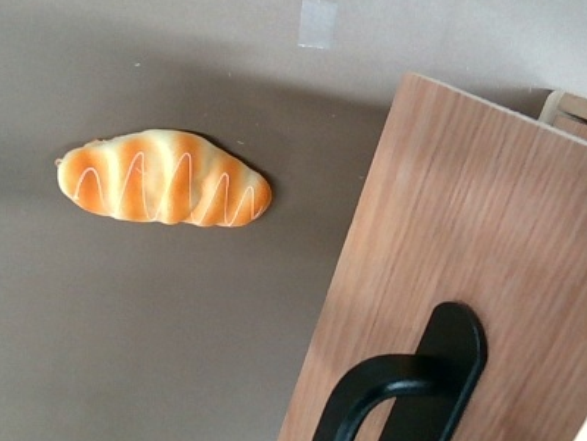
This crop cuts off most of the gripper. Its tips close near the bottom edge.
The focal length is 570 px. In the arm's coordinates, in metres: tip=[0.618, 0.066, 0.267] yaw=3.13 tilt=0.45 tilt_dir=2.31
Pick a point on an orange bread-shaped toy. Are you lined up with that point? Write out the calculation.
Orange bread-shaped toy: pixel (151, 175)
Spot straight below the gripper: (193, 169)
Error right in the image ~ -0.026 m
Error up in the image ~ 0.000 m
Image right, in the arm's axes = (cos(yaw), sin(yaw)) = (cos(3.13), sin(3.13)) = (-1.000, 0.012)
Image up, in the arm's axes = (-sin(yaw), cos(yaw)) = (-0.012, -1.000)
Move = error right * image right + error up * image up = -0.026 * (-1.000, 0.012) + 0.000 * (-0.012, -1.000) = (0.026, 0.000) m
New position = tip + move = (0.618, 0.066) + (0.026, 0.000) = (0.644, 0.066) m
Distance to move = sqrt(0.026**2 + 0.000**2) = 0.026 m
Lined up (within 0.02 m)? 0.026 >= 0.02, so no
